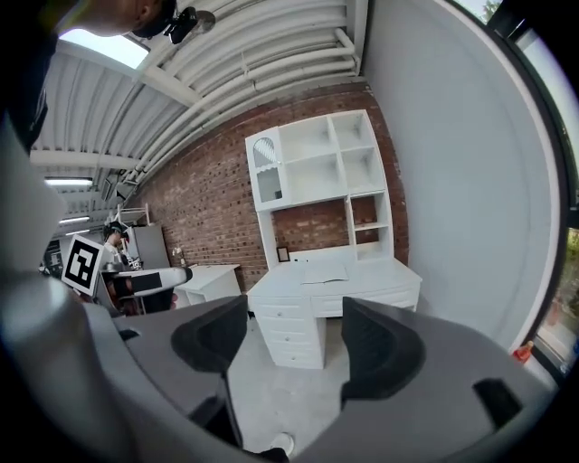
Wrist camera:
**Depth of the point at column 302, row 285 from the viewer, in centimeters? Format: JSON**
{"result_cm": 83.1}

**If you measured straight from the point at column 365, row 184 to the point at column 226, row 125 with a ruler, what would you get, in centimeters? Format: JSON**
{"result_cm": 183.4}

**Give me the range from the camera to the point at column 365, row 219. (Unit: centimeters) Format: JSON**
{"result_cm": 120.2}

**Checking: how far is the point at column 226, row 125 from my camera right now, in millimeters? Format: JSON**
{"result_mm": 1452}

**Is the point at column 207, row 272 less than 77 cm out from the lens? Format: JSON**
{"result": false}

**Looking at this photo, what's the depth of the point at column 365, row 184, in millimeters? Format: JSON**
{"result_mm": 1108}

